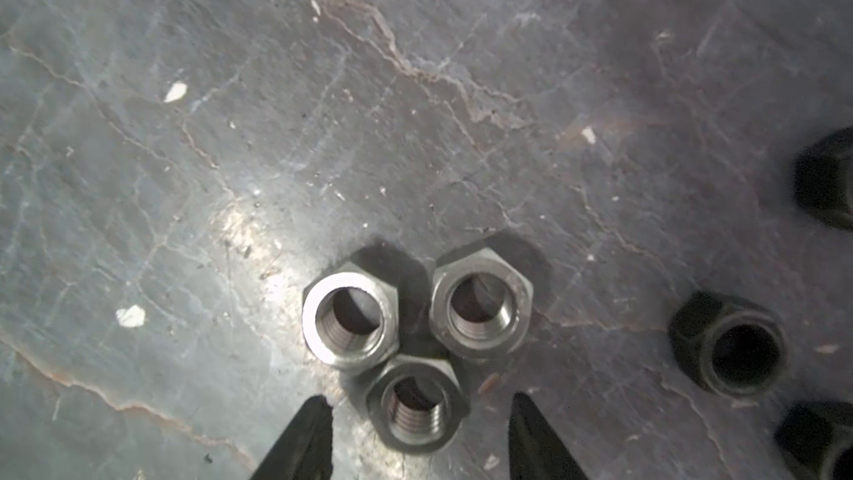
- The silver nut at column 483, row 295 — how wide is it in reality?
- The silver nut at column 483, row 295: about 2.3 centimeters.
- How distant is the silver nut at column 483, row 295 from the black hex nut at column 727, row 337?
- Around 6.1 centimeters, point to point.
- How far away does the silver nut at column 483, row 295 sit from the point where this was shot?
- It's 10.6 centimeters away.
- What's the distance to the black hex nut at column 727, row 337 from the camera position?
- I'd say 9.8 centimeters.
